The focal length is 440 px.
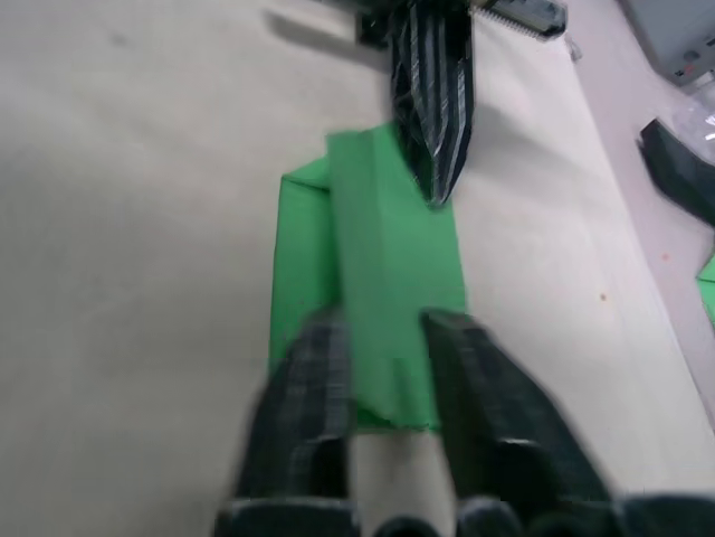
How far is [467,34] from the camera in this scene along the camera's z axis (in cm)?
17.1

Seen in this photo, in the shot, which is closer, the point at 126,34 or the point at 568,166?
the point at 126,34

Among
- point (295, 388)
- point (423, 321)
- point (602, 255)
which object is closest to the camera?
point (295, 388)

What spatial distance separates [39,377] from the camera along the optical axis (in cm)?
7.9

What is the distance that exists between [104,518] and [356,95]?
15.0cm

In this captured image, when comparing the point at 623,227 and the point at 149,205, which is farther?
the point at 623,227

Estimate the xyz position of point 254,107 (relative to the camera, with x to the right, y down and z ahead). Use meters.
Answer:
(-0.032, -0.049, 0.136)

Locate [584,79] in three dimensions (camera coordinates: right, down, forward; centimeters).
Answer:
(15.4, -12.6, 29.4)

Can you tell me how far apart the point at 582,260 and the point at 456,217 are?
75mm

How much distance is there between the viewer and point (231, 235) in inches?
4.50

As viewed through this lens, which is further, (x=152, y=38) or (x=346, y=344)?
(x=152, y=38)

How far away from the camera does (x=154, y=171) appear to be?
0.353 ft

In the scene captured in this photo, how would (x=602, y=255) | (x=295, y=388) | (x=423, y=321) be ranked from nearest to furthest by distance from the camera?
(x=295, y=388) → (x=423, y=321) → (x=602, y=255)

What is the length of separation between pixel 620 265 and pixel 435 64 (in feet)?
0.44

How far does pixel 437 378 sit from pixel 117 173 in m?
0.09

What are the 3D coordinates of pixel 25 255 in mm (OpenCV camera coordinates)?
(-66, -2, 86)

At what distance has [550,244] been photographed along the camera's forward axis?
186 mm

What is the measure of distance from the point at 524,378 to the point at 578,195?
0.571 ft

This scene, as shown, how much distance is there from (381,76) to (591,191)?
0.13 metres

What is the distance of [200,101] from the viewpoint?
124 millimetres

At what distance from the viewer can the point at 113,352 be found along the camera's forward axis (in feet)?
0.29

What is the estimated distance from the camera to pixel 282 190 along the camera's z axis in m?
0.13

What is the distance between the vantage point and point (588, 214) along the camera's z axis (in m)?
0.21
